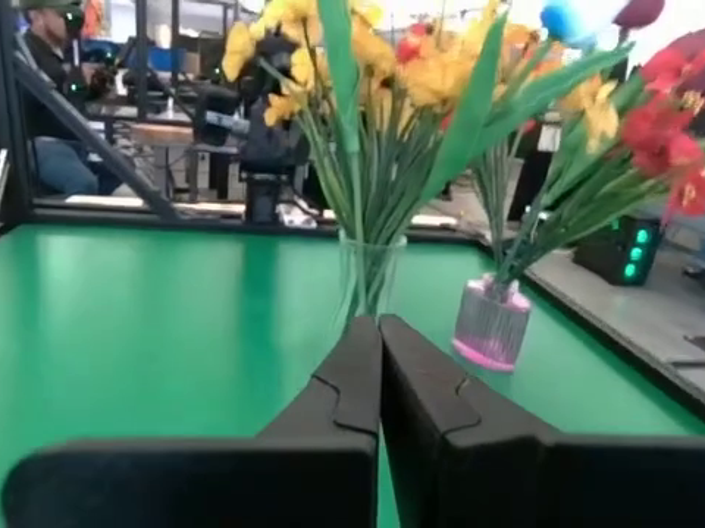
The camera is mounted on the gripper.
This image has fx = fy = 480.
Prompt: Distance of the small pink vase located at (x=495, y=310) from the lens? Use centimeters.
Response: 44

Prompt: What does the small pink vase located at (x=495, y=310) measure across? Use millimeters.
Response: 66

